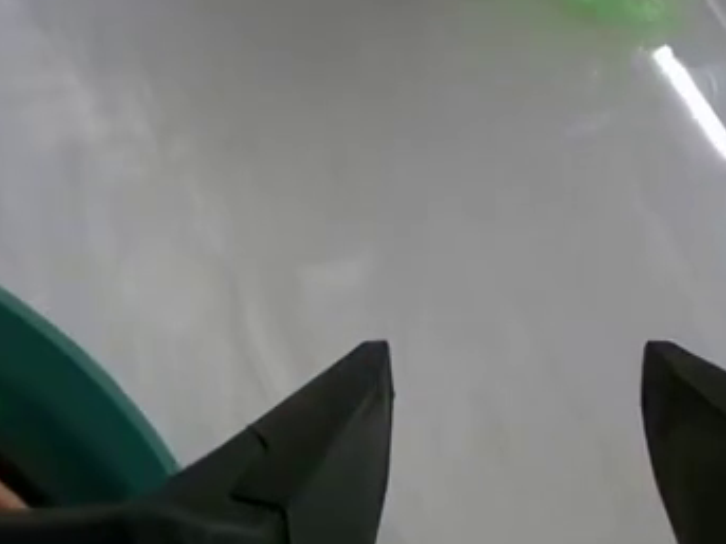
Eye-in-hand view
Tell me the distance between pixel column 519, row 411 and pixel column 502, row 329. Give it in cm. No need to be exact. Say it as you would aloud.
three centimetres
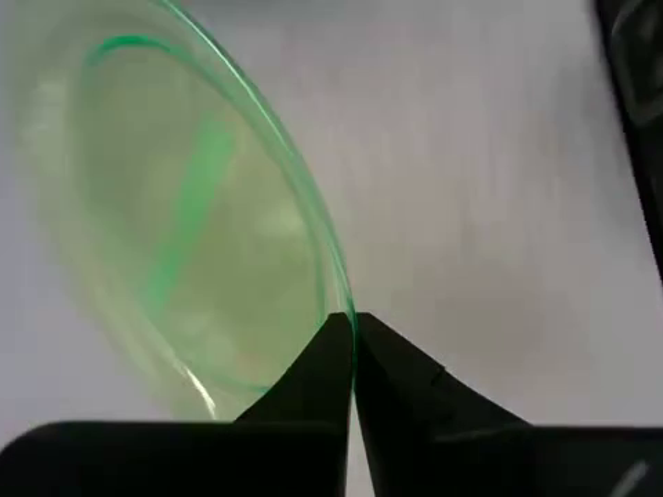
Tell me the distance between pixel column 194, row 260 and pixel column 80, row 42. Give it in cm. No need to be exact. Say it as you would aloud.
sixteen centimetres
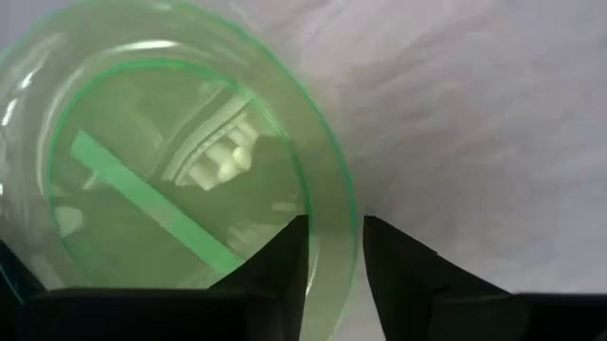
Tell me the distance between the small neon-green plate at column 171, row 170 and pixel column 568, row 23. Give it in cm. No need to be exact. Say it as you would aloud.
fifteen centimetres
